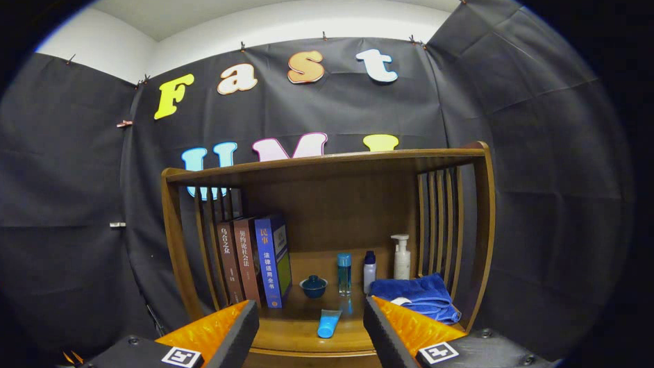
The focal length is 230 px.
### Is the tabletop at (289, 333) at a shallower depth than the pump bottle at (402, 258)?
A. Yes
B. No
A.

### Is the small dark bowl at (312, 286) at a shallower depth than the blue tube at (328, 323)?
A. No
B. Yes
A.

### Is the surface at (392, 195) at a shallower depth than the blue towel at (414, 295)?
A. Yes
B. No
B.

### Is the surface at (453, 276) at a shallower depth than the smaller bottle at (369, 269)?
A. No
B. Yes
B.

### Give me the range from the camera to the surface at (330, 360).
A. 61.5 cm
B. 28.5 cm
B.

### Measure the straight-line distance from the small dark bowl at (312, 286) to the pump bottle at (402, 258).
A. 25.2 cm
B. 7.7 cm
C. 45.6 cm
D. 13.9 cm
A.

